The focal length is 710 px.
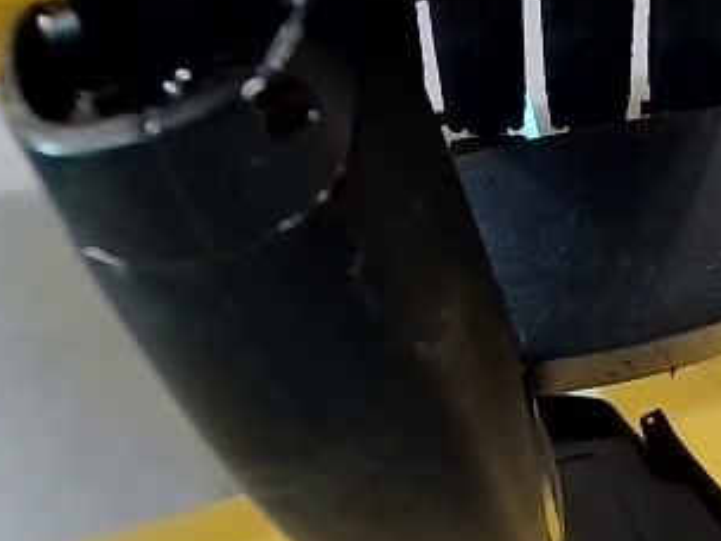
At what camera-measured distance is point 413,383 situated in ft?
0.211

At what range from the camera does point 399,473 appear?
6.8cm

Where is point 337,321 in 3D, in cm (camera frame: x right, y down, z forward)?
(-0.2, 0.4, 6.1)

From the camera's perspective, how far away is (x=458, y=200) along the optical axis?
0.067m

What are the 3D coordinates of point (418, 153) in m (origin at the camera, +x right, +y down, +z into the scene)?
(0.005, -0.010, 0.063)

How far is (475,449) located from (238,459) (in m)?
0.022

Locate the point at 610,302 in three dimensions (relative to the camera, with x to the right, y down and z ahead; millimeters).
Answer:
(28, 4, 76)

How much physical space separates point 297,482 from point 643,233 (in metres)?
0.045

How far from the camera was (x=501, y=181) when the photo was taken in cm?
8.1

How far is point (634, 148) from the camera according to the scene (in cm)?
7.8

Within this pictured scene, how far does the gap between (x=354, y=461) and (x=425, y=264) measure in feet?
0.064

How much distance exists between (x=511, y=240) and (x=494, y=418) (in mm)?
21

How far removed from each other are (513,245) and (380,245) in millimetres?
26

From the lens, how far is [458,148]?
0.092m

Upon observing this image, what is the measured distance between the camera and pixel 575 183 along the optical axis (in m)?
0.078

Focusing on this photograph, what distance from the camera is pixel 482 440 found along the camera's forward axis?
7.0 cm

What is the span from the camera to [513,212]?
0.080 m
